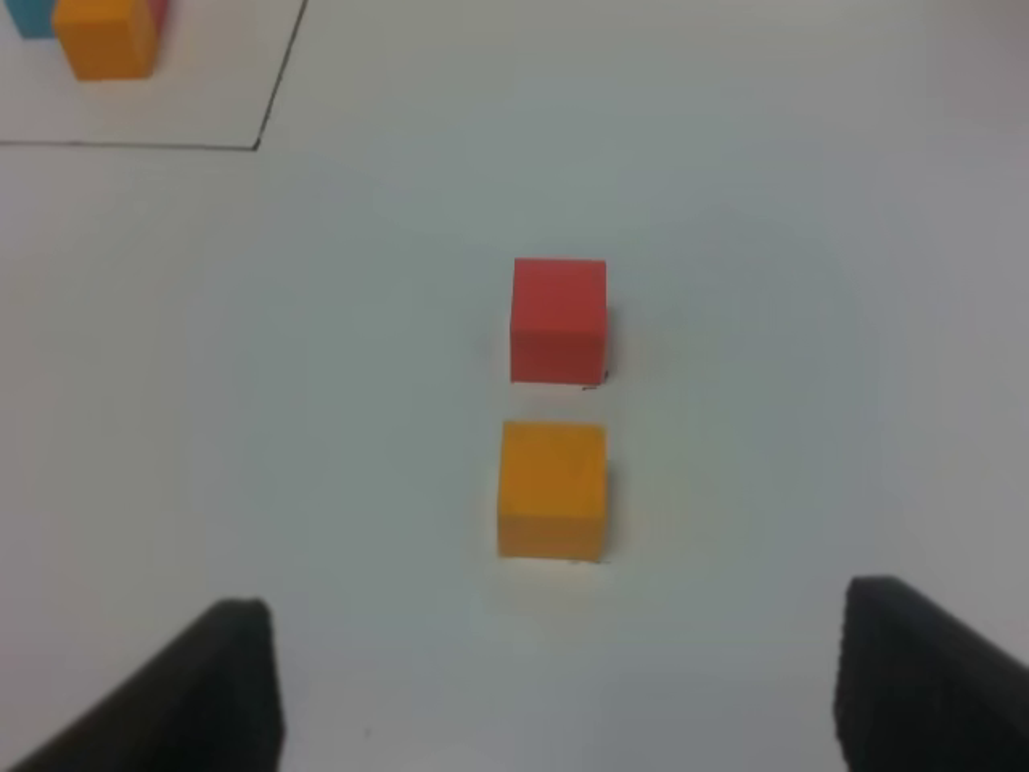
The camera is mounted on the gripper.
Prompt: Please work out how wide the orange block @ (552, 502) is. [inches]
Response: Just about 1.6 in.

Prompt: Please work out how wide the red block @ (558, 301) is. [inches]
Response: Just about 1.6 in.

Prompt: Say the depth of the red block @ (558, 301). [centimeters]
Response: About 41.8 cm from the camera.

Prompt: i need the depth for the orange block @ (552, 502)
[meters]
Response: 0.365 m from the camera.

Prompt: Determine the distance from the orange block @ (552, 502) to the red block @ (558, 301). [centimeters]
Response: They're about 9.6 cm apart.

